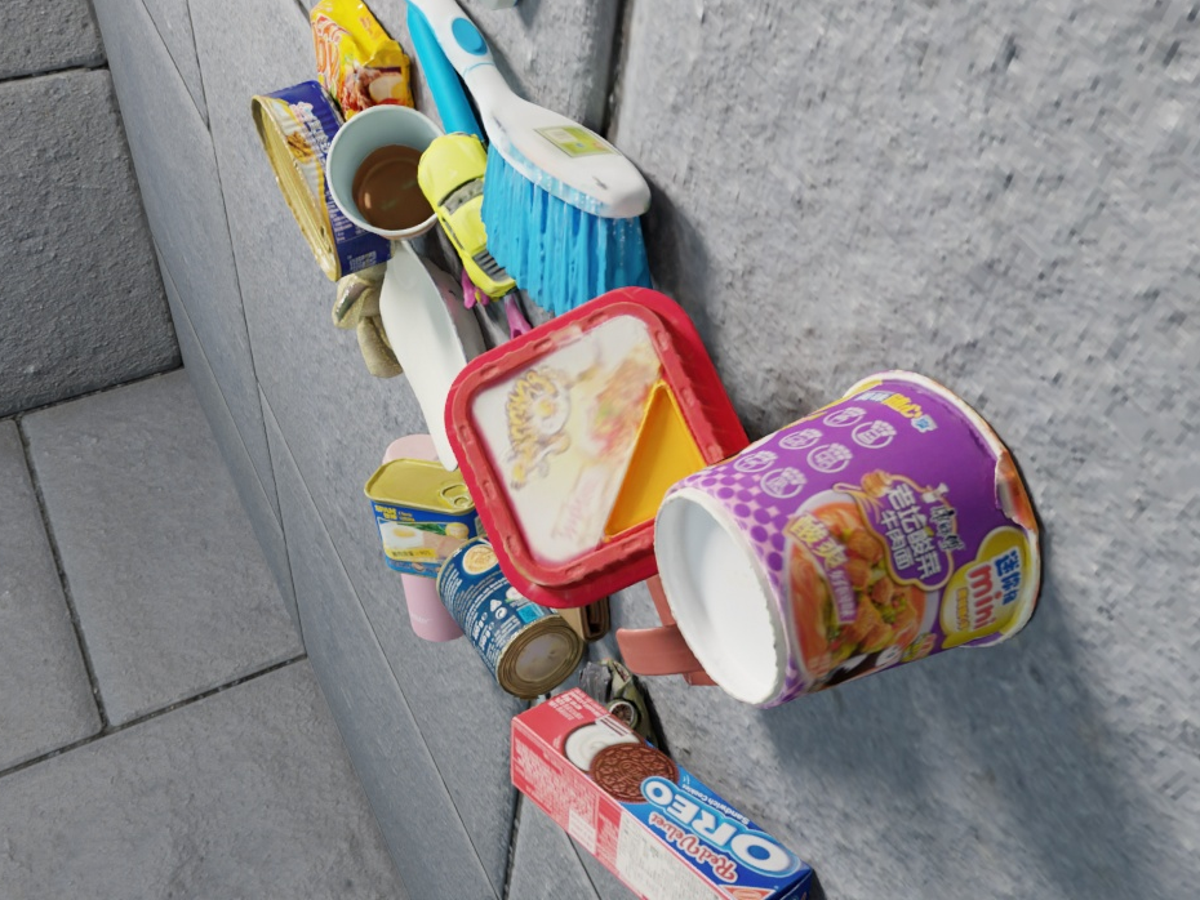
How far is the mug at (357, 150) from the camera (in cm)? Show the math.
Opposite edges: (386, 105), (386, 238)
True size parallel to the image plane ≈ 8.8 cm
Apparent size = 238 - 105 = 133 px
Focal length ≈ 1180 px
Distance = focal length * true size / apparent size = 1180 * 8.8 / 133 = 78.1 cm
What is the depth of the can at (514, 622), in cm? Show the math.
Opposite edges: (444, 563), (562, 684)
True size parallel to the image plane ≈ 12.6 cm
Apparent size = sqrt((562 - 444)^2 + (684 - 563)^2) = 169 px
Distance = focal length * true size / apparent size = 1180 * 12.6 / 169 = 88.0 cm
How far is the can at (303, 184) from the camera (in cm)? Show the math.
Opposite edges: (285, 87), (357, 271)
True size parallel to the image plane ≈ 14.5 cm
Apparent size = sqrt((357 - 285)^2 + (271 - 87)^2) = 198 px
Distance = focal length * true size / apparent size = 1180 * 14.5 / 198 = 86.4 cm
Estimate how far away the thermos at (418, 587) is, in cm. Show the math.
Opposite edges: (409, 434), (438, 643)
True size parallel to the image plane ≈ 19.0 cm
Apparent size = sqrt((438 - 409)^2 + (643 - 434)^2) = 211 px
Distance = focal length * true size / apparent size = 1180 * 19.0 / 211 = 106.3 cm
